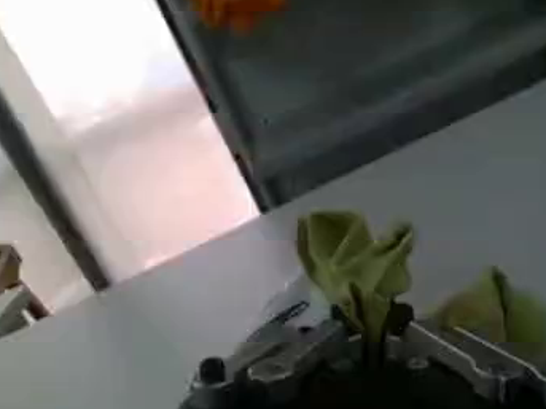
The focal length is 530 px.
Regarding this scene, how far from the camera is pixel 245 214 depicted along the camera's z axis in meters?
1.816

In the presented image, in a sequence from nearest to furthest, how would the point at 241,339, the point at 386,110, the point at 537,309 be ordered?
the point at 537,309, the point at 241,339, the point at 386,110

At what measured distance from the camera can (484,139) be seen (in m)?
0.531

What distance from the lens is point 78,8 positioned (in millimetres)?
1631

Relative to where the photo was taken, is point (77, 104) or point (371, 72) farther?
point (77, 104)

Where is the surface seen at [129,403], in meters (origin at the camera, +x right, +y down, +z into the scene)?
(-0.102, 0.143, 0.400)

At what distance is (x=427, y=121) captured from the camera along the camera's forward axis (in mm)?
1502

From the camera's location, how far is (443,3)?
56.35 inches

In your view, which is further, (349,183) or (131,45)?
(131,45)

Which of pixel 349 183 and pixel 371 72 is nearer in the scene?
pixel 349 183

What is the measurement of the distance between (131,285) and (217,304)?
0.192 meters

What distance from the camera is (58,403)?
1.495 feet

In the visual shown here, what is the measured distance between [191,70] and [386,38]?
679 mm

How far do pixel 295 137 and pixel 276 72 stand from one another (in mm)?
321

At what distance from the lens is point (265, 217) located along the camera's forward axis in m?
0.638

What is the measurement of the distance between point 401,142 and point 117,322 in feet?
3.737

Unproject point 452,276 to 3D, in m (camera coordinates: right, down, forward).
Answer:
(0.122, 0.048, 0.345)

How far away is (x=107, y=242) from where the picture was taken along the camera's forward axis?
73.43 inches

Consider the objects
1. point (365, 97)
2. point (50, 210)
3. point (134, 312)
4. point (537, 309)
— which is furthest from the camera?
point (50, 210)

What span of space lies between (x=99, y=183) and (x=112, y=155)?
0.355 ft

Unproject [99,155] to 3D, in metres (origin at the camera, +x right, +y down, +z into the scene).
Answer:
(-0.554, -0.162, 1.773)

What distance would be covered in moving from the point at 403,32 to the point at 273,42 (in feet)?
1.227

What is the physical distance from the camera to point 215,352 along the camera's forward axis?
40.7 centimetres
